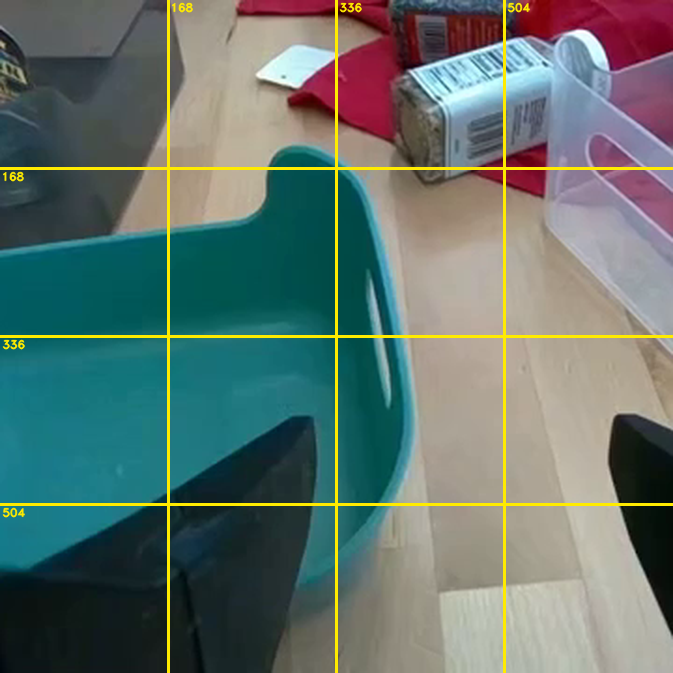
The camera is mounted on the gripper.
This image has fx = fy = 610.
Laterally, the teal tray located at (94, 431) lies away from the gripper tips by 13.1cm left.
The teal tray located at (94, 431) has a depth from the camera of 22.9cm.
